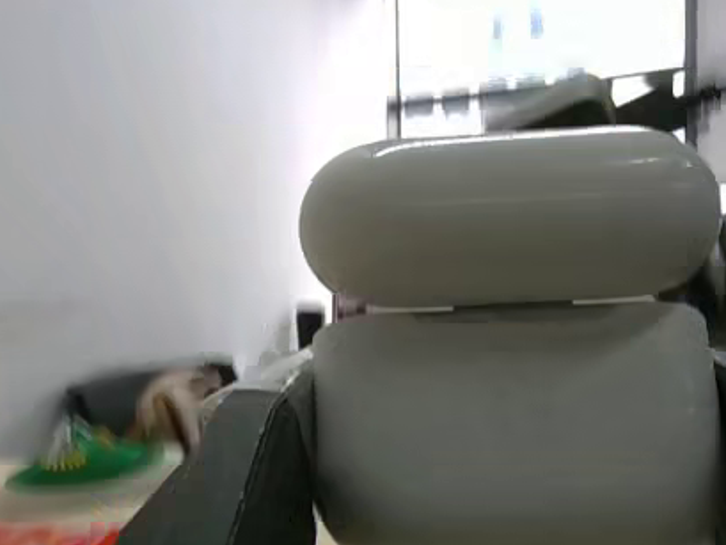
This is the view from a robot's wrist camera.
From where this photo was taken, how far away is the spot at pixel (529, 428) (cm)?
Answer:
Close to 8.3 centimetres.
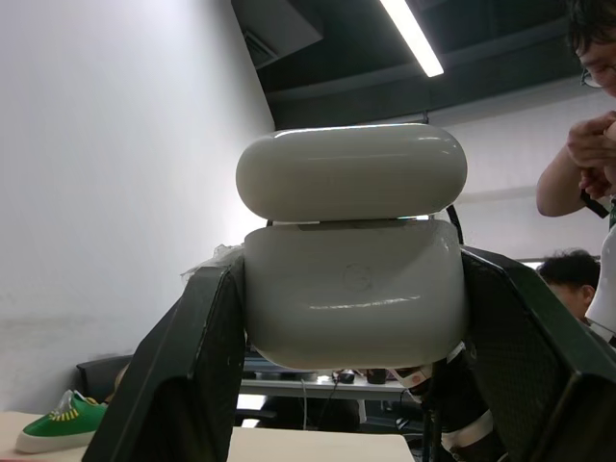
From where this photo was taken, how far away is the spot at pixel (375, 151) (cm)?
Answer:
Close to 8.3 centimetres.
